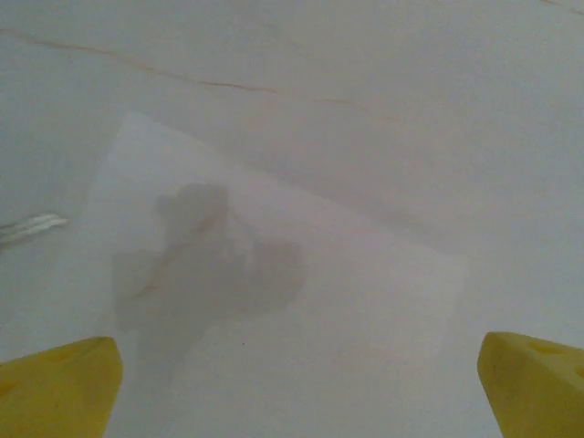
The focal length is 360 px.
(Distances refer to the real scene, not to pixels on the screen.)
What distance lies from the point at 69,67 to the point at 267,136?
0.295ft

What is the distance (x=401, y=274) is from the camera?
196 millimetres

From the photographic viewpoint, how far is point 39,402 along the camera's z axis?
67 millimetres

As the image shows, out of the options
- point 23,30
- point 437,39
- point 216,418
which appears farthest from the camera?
point 437,39

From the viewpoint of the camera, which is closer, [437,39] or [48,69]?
[48,69]

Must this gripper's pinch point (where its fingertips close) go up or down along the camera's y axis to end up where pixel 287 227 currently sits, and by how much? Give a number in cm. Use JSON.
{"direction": "up", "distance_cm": 3.0}

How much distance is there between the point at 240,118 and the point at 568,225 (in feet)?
0.704

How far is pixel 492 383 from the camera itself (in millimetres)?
89

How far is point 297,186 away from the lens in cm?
18.0

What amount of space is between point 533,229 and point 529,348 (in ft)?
0.561

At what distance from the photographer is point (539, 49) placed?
21.6 cm

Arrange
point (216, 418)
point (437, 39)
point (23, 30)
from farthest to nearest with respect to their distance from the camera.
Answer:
point (437, 39) → point (216, 418) → point (23, 30)

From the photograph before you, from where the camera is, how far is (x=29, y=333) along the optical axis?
15.1 cm

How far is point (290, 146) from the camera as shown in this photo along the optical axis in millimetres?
178

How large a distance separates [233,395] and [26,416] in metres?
0.123

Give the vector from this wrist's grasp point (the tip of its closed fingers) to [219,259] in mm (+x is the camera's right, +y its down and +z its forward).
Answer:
(-36, -15, 77)

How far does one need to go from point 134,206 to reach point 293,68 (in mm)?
100

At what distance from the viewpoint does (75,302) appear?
0.510 feet

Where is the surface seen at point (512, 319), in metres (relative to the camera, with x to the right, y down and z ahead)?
(0.134, 0.062, 0.217)

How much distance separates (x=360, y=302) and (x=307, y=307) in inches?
1.16

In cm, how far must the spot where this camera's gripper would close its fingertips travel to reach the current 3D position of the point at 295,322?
9.0

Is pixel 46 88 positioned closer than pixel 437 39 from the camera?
Yes

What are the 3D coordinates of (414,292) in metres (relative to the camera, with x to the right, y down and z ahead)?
(0.068, 0.041, 0.198)

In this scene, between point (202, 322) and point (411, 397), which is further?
point (411, 397)

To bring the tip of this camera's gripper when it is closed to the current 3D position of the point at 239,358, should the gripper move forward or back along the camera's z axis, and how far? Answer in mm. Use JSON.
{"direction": "forward", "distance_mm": 81}

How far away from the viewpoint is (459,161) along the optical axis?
8.01 inches

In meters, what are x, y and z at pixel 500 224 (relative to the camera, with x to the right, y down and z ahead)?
(0.124, 0.003, 0.212)
